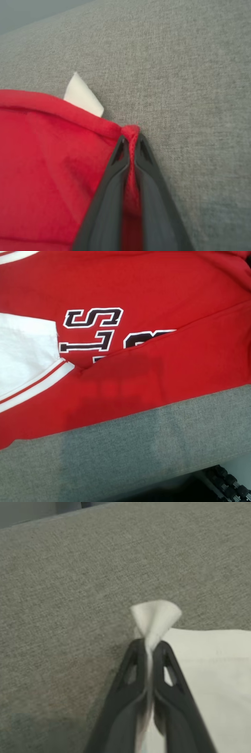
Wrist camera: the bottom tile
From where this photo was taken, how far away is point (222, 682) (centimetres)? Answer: About 14.6 centimetres from the camera.
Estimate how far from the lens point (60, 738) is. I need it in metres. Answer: Its depth is about 0.119 metres.
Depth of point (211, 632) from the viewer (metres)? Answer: Looks like 0.153 metres.
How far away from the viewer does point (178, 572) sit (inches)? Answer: Estimated at 6.5 inches.
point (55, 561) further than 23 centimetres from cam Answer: no
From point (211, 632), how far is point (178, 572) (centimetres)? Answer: Around 4.0 centimetres.
